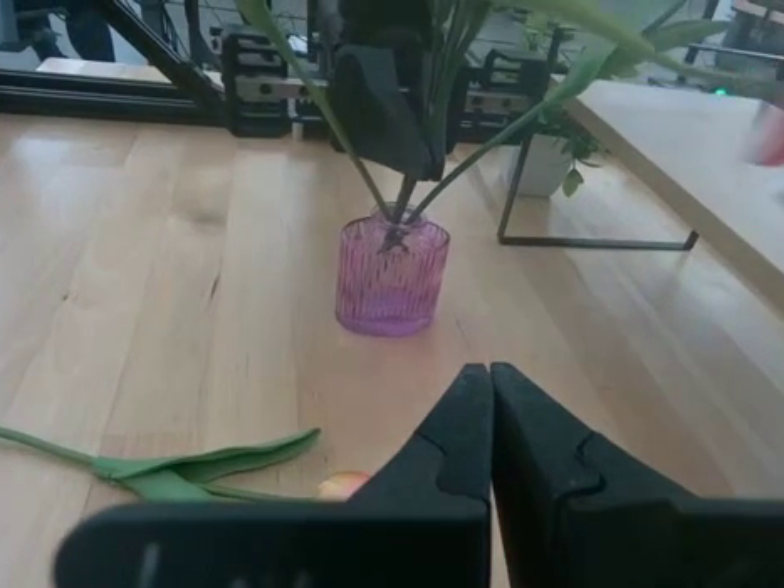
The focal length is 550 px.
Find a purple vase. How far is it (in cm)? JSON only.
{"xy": [393, 257], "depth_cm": 31.8}
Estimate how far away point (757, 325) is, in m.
0.445
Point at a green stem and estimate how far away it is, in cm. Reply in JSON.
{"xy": [76, 454], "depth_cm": 25.4}
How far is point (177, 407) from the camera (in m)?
0.286
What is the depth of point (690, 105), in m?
0.393
